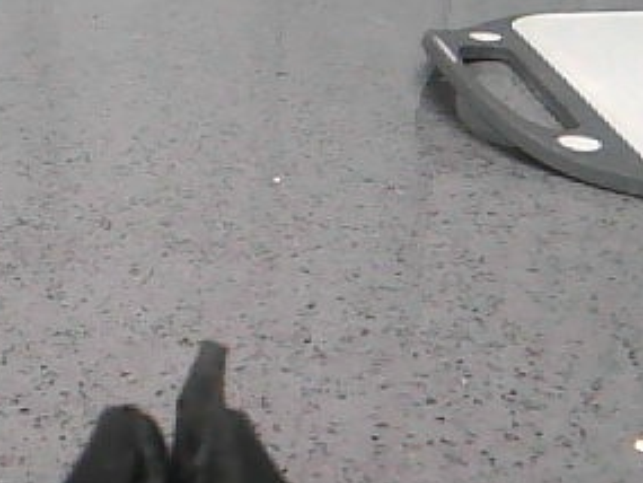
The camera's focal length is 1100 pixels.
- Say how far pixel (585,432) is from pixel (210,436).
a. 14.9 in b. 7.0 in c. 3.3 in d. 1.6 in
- b. 7.0 in
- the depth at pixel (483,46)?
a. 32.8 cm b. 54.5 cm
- b. 54.5 cm
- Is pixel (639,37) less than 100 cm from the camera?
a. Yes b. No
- a. Yes
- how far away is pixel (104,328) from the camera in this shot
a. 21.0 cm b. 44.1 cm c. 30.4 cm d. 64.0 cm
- c. 30.4 cm
